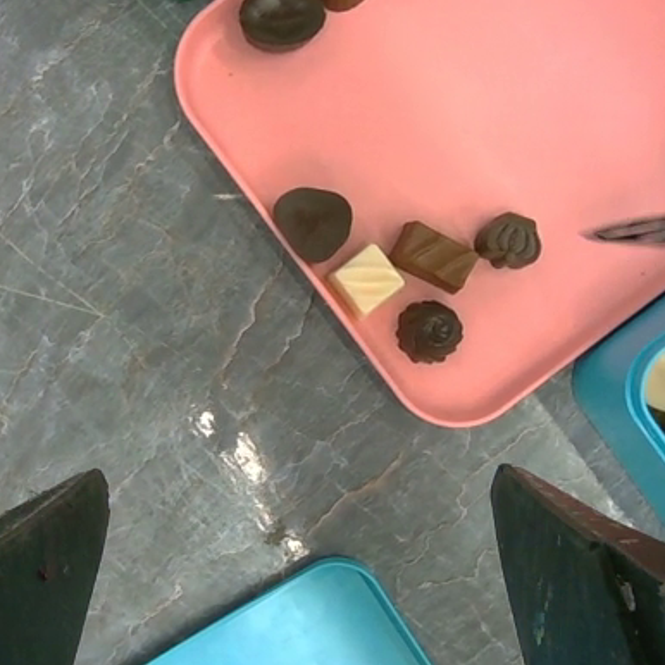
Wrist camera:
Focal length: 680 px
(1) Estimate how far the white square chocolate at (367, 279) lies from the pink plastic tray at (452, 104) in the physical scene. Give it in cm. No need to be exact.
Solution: ~9 cm
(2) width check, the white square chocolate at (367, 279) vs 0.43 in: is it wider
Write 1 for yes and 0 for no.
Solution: 1
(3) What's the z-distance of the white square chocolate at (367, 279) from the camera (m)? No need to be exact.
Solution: Approximately 0.29 m.
